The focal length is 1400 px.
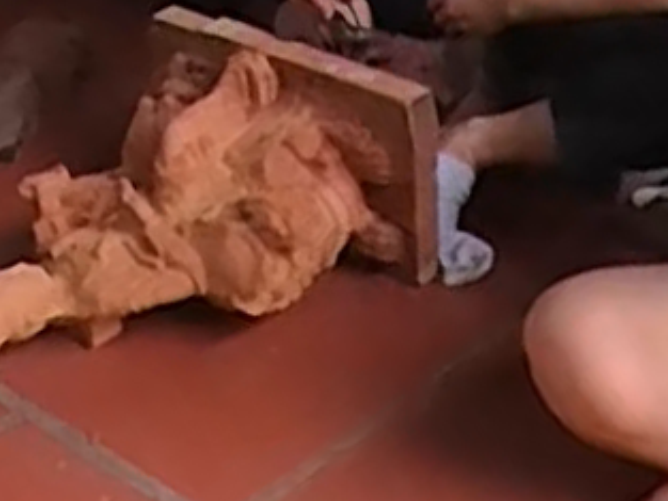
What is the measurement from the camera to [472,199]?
1.546 meters

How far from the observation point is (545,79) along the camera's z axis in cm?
150.5

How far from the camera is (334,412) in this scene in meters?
1.380

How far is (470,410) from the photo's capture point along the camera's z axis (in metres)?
1.275

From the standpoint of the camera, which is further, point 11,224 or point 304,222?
point 11,224

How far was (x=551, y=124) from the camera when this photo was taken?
1.480 metres

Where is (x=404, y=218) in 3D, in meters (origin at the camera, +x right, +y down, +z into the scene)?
(0.071, -0.032, 1.421)

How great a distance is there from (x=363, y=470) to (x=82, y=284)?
1.014ft

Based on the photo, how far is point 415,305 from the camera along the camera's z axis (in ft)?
4.667

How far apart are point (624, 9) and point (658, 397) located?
548 millimetres

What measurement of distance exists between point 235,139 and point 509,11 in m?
0.364

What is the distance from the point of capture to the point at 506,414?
49.63 inches

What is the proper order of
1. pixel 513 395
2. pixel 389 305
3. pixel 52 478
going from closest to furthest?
pixel 52 478 < pixel 513 395 < pixel 389 305

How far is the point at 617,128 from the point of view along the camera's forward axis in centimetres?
143.4

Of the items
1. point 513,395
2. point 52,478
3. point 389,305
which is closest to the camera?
point 52,478

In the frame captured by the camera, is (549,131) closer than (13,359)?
No

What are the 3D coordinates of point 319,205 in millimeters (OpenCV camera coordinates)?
(-14, -43, 1340)

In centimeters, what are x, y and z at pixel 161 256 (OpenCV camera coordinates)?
(-16.1, 0.6, 130.0)

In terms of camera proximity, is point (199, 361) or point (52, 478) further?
point (199, 361)

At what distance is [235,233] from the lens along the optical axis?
129.0 centimetres

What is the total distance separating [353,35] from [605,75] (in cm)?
26.4

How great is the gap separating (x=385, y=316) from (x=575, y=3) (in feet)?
1.304

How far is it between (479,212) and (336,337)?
0.819 feet
